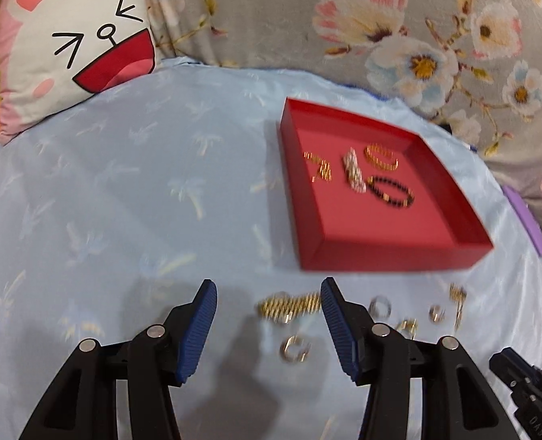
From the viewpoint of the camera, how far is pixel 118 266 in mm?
159

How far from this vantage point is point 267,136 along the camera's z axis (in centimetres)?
31.8

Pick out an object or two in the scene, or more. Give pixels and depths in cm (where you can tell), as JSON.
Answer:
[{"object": "bunched pearl strand", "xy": [354, 171]}, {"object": "short gold chain", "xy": [323, 166]}, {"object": "shallow square red cardboard tray", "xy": [391, 256], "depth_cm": 18.5}, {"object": "black beaded bracelet", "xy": [389, 191]}, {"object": "white cat-face cushion", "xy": [74, 47]}, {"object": "coiled gold spring-like bracelet", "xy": [291, 304]}]

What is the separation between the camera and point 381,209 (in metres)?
0.269

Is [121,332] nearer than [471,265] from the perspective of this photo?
Yes

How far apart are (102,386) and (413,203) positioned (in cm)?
35.4

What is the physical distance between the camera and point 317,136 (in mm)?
344

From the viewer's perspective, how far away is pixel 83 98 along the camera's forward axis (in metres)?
0.302

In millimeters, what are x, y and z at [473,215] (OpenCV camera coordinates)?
(262, -6, 239)

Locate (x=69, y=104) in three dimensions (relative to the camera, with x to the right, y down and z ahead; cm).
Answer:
(-34.6, -20.0, 28.4)

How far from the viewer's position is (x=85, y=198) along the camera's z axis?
18.9 centimetres

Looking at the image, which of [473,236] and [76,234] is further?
[473,236]

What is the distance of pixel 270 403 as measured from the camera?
0.404 feet

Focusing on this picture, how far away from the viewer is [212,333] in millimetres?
147

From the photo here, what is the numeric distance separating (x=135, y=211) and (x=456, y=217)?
38.2 cm

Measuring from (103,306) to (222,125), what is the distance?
0.265 meters

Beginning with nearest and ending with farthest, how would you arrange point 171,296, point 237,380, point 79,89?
point 237,380, point 171,296, point 79,89

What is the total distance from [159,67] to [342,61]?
0.388 metres
